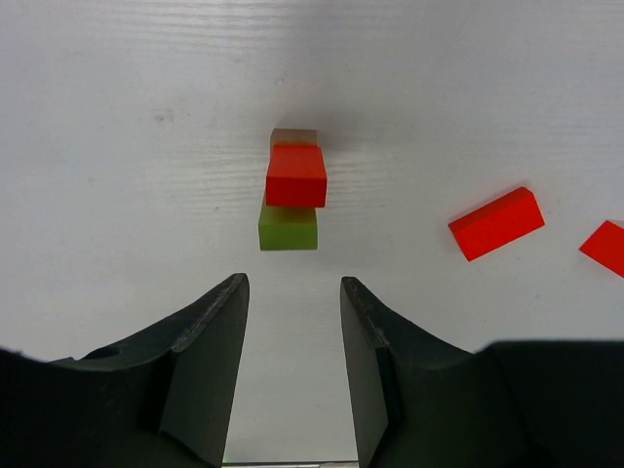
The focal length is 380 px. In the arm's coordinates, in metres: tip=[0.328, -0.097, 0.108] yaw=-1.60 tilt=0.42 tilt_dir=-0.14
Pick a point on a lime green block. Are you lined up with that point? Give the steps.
Lime green block: pixel (285, 228)
Where the gripper would land: (293, 259)
Gap right in the picture ≈ -0.003 m
Gap up in the picture ≈ 0.015 m
Picture right, in the arm's axes = (cos(yaw), sin(yaw)) = (cos(-1.60), sin(-1.60)) = (-0.029, -1.000)
Picture up, in the arm's axes = (-sin(yaw), cos(yaw)) = (1.000, -0.029)
Move = gap right × picture right + gap up × picture up = -0.003 × (-0.029, -1.000) + 0.015 × (1.000, -0.029) = (0.015, 0.003) m
New position = tip + move = (0.328, -0.097) + (0.015, 0.003) = (0.343, -0.094) m
Distance to move = √(0.015² + 0.003²) = 0.015 m
Lined up (within 0.02 m)? 0.015 < 0.02, so yes
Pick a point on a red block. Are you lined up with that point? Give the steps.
Red block: pixel (512, 216)
Where the gripper would land: (293, 259)
Gap right in the picture ≈ 0.130 m
Gap up in the picture ≈ -0.007 m (measured parallel to the ground, though from here the point appears above the landing spot)
Picture right, in the arm's axes = (cos(yaw), sin(yaw)) = (cos(-1.60), sin(-1.60)) = (-0.029, -1.000)
Picture up, in the arm's axes = (-sin(yaw), cos(yaw)) = (1.000, -0.029)
Move = gap right × picture right + gap up × picture up = 0.130 × (-0.029, -1.000) + (-0.007) × (1.000, -0.029) = (-0.011, -0.130) m
New position = tip + move = (0.328, -0.097) + (-0.011, -0.130) = (0.317, -0.227) m
Distance to move = √((-0.011)² + (-0.130)²) = 0.130 m
Lined up (within 0.02 m)? 0.130 ≥ 0.02, so no
